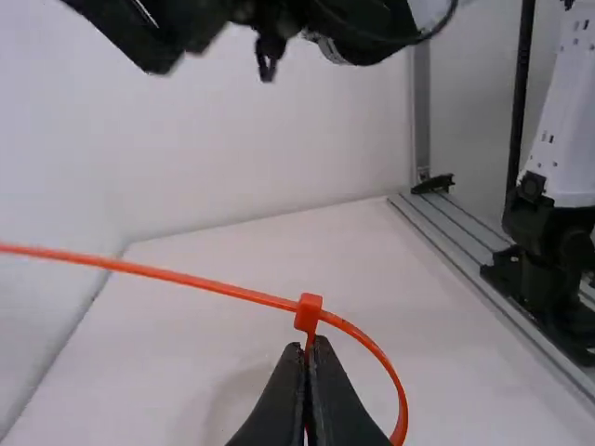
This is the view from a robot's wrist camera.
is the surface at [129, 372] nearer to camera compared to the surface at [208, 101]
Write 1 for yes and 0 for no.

1

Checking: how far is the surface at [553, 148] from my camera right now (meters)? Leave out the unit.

0.370

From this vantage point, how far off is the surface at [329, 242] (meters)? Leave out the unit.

0.784

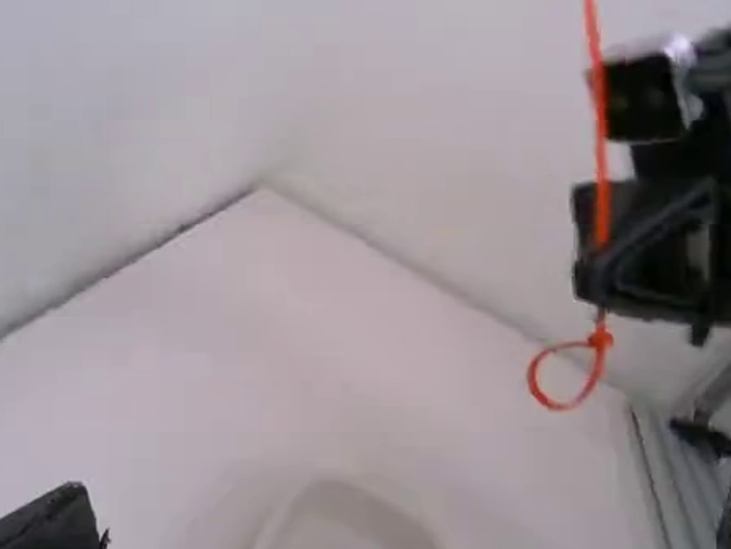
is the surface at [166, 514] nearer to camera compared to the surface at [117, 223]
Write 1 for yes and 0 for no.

1

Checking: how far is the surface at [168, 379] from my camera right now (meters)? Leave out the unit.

0.575

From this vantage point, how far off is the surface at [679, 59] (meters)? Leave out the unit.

0.265

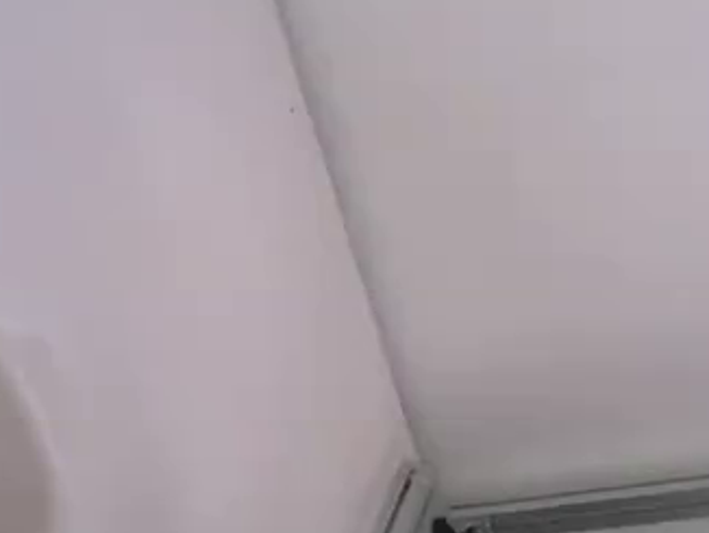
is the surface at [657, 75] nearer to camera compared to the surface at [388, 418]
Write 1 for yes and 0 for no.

1

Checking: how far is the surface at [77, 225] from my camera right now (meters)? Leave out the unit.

0.529

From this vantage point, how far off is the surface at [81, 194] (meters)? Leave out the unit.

0.538

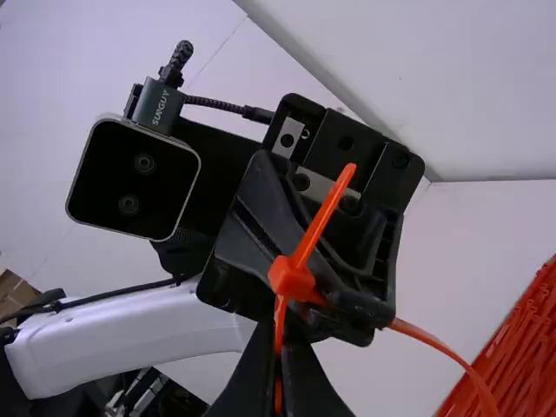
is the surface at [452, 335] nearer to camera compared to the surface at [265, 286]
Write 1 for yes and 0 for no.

0

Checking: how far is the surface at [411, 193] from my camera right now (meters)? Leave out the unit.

0.144

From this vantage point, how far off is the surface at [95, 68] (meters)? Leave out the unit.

0.718

